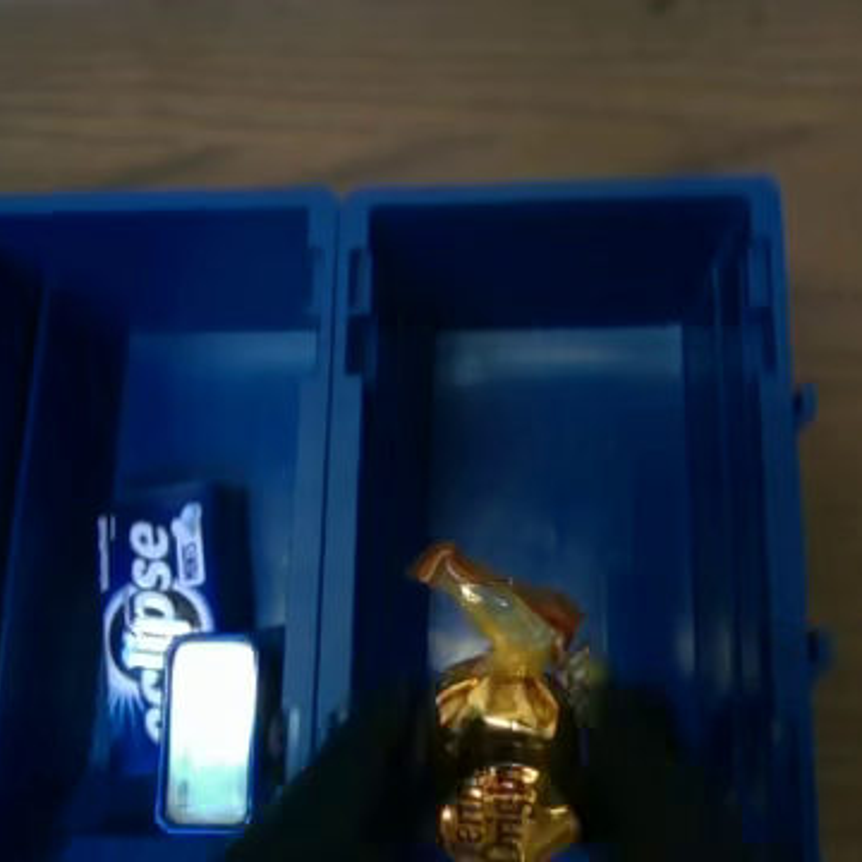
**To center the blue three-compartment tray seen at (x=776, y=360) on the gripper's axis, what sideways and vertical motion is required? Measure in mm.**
57 millimetres right, 8 millimetres up

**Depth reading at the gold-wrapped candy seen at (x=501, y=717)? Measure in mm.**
84 millimetres

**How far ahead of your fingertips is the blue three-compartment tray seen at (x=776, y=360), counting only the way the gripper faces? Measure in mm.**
87 millimetres

